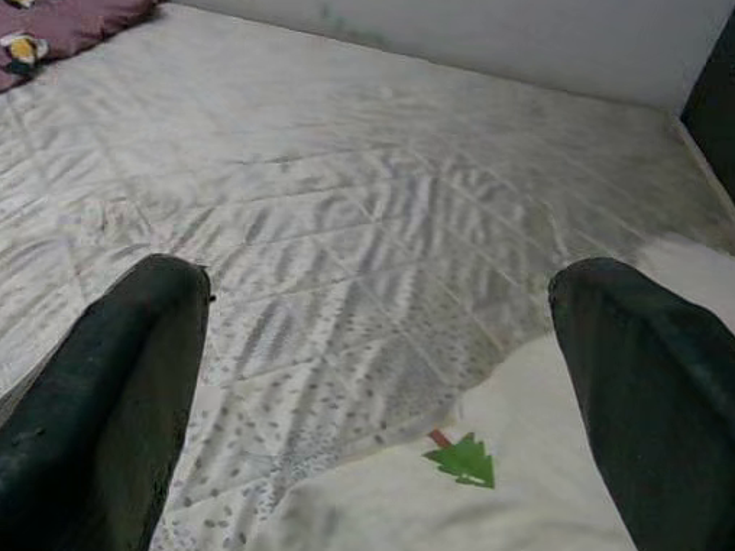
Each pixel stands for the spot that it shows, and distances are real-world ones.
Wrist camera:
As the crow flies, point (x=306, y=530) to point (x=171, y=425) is 13.6 inches.
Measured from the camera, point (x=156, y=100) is 38.4 inches away.
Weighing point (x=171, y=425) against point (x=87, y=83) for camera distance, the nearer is point (x=171, y=425).
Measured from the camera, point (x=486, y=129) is 43.2 inches away.
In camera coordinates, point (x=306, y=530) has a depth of 15.7 inches.
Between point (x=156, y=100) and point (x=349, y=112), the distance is 13.3 inches.
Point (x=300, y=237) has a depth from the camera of 29.3 inches.
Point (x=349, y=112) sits 41.9 inches from the camera.
